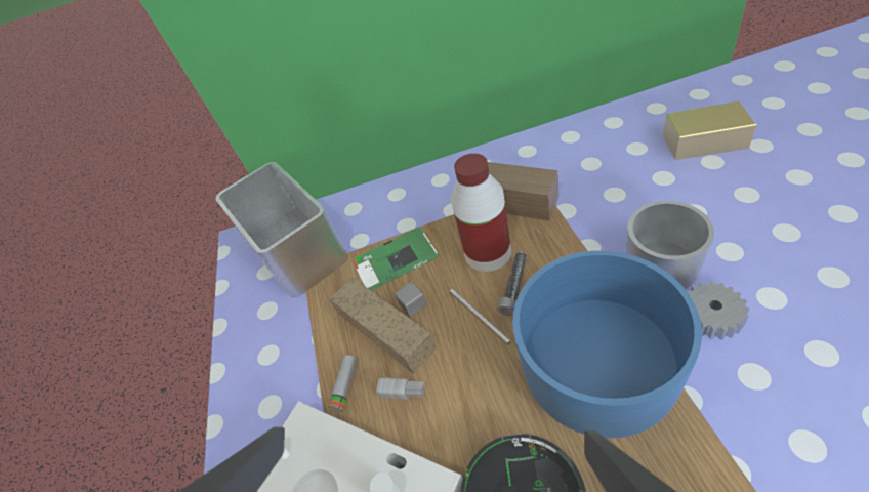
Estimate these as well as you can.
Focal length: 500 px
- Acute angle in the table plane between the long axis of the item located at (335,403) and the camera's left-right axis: 80°
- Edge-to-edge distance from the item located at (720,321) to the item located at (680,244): 0.3 inches
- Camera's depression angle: 48°
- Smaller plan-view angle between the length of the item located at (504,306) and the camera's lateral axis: 71°
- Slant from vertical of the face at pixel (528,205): 0°
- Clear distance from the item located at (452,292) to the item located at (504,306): 0.5 inches
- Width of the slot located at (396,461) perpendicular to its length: 0.4 inches
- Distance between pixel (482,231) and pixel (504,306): 2.9 inches
